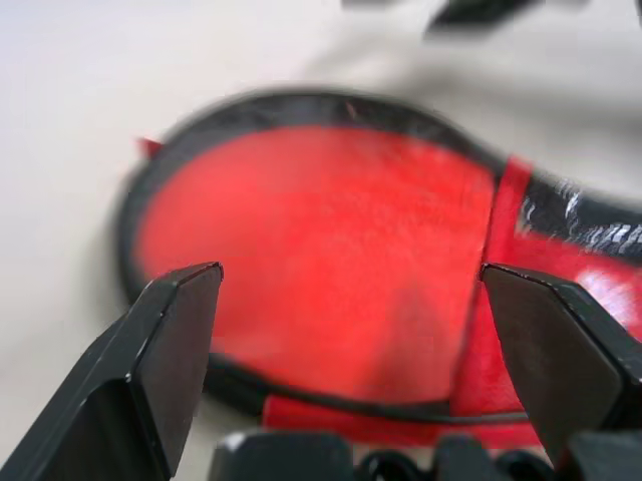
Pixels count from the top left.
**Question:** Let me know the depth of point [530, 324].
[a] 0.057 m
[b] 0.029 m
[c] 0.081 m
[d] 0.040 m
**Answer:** c

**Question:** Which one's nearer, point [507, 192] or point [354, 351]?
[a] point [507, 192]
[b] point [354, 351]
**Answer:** b

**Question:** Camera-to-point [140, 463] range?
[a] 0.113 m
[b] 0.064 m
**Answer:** b

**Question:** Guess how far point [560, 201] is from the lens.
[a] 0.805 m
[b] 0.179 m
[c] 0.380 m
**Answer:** b

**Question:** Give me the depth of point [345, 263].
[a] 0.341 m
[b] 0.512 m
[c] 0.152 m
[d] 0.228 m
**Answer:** c

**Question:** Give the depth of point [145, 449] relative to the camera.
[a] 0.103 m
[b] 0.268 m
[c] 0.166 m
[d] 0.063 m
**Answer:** d

